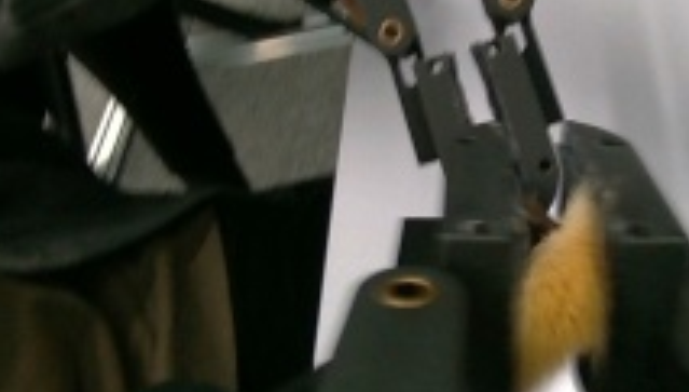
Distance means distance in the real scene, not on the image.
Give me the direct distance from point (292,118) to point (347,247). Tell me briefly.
About 0.990 m apart.

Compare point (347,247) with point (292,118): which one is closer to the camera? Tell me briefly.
point (347,247)

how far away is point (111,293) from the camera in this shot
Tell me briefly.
Roughly 0.415 m from the viewpoint.

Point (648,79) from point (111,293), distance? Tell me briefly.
It's about 0.304 m.

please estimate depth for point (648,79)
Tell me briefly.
Its depth is about 0.265 m.

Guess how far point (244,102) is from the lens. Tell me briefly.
Close to 1.323 m.

